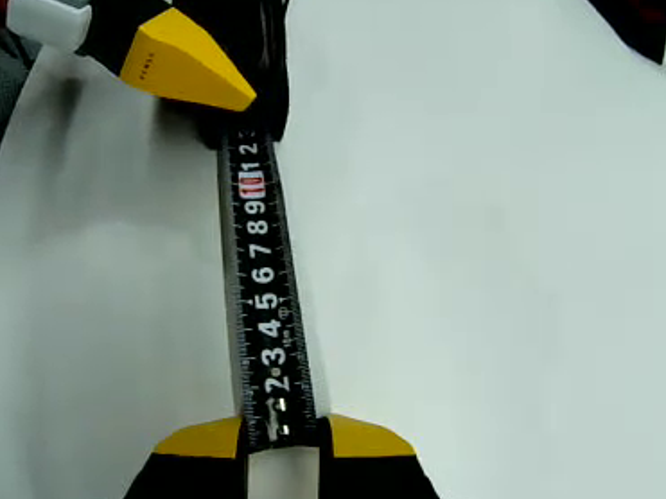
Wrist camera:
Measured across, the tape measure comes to 23 mm.
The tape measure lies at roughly 107 mm from the camera.
